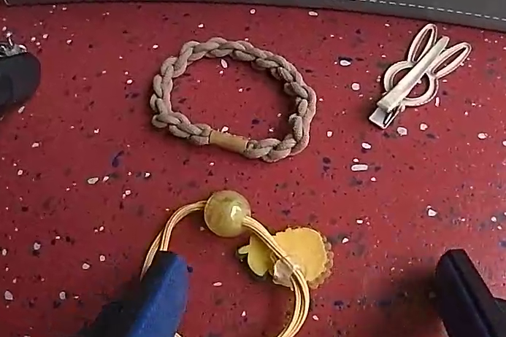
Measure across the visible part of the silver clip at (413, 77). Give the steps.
Actual size ≈ 2.0 cm
Opposite edges: (395, 62), (435, 95)
Size in pixels = √((435 − 395)² + (95 − 62)²) = 52 px
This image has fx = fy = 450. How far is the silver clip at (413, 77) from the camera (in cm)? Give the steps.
Depth = focal length × actual size ÷ size in pixels = 450 × 2.0 ÷ 52 = 17.3 cm
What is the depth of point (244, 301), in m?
0.12
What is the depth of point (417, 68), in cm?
16.0
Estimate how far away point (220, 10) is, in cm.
18.3
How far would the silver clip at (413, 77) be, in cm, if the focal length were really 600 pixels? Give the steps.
Depth = focal length × actual size ÷ size in pixels = 600 × 2.0 ÷ 52 = 23.1 cm
